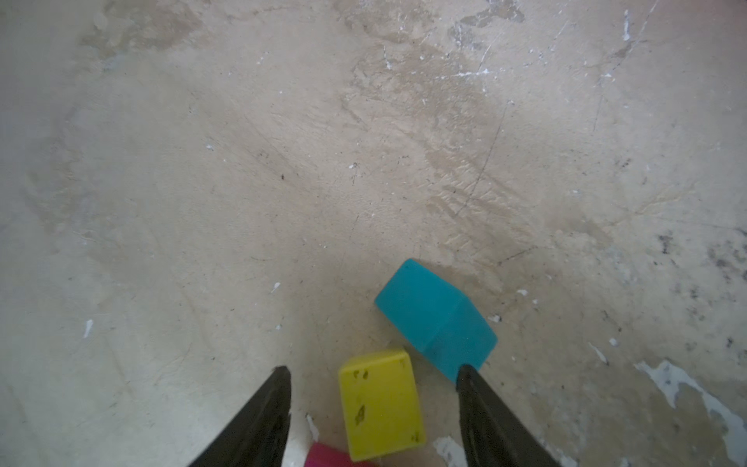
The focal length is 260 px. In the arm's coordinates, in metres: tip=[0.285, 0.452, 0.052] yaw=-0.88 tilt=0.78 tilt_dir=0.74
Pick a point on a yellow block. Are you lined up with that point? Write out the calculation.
Yellow block: at (377, 380)
Going straight down, the gripper lands at: (370, 377)
Gap right in the picture ≈ 0.003 m
Gap up in the picture ≈ -0.001 m
Picture right, in the arm's axes = (cos(yaw), sin(yaw)) = (cos(-0.88), sin(-0.88)) = (0.637, -0.771)
Picture up, in the arm's axes = (-sin(yaw), cos(yaw)) = (0.771, 0.637)
Move = gap right · picture right + gap up · picture up = 0.003 · (0.637, -0.771) + (-0.001) · (0.771, 0.637) = (0.001, -0.003) m
New position = tip + move = (0.285, 0.452) + (0.001, -0.003) = (0.286, 0.449) m
Length of the move = √(0.001² + (-0.003)²) = 0.003 m
Lined up (within 0.02 m)? 0.003 < 0.02, so yes
